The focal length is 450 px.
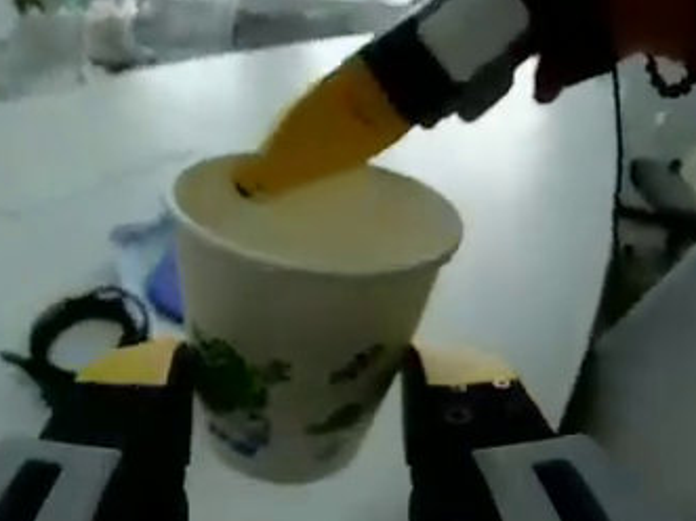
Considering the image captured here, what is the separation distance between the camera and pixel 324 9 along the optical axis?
8.089 ft

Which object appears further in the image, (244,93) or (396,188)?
(244,93)

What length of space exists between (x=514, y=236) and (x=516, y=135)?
1.214 ft

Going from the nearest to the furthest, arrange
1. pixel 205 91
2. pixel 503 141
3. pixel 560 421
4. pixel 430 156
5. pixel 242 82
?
pixel 560 421 → pixel 430 156 → pixel 503 141 → pixel 205 91 → pixel 242 82

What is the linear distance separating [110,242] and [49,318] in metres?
0.13

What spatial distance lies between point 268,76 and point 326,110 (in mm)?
1038

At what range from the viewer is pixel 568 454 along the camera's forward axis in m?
0.07

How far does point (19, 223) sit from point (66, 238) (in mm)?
77

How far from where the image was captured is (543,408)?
0.934ft

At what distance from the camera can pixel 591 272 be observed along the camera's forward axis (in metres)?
0.42

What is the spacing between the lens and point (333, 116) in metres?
0.11

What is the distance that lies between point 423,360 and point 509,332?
28.0cm

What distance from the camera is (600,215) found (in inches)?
20.55

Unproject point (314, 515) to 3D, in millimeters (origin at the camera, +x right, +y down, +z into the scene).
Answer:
(-13, 145, 221)

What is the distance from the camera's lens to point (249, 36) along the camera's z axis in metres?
2.45

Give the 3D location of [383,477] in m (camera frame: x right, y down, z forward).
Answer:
(0.024, 0.132, 0.245)

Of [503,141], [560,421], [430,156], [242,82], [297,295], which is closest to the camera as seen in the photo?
[297,295]

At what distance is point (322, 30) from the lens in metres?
2.30

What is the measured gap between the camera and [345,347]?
85mm

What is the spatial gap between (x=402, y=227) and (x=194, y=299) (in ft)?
0.17

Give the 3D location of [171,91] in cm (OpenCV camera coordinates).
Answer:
(-39.4, -36.9, 88.8)

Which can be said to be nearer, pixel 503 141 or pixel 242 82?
pixel 503 141

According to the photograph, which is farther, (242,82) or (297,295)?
(242,82)
